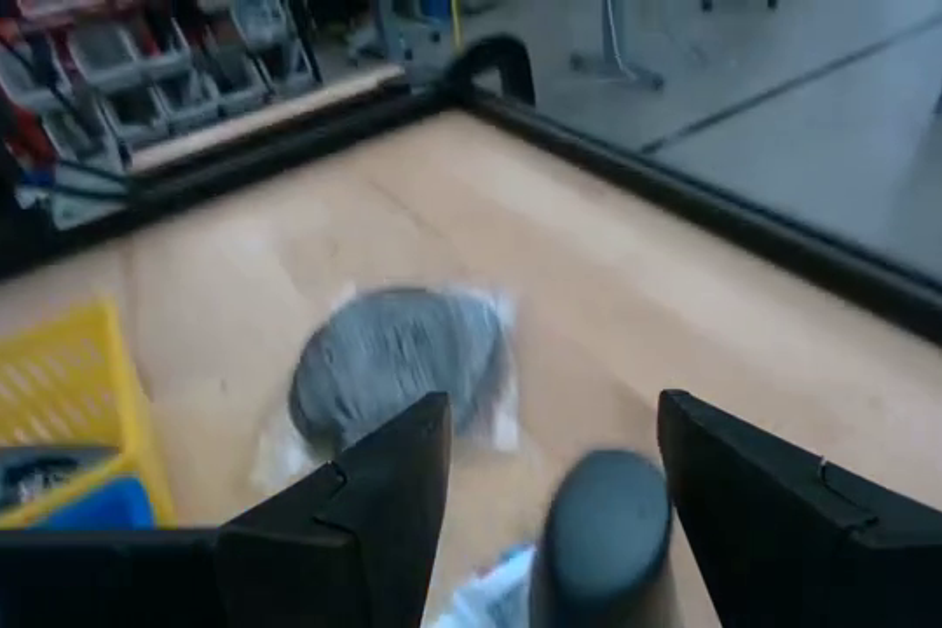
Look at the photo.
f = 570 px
How should I move, left or right, to get my gripper in line with the yellow bin near (44, 391)? -> left
depth from camera for the yellow bin near (44, 391)
A rough figure will do. -> 25 cm
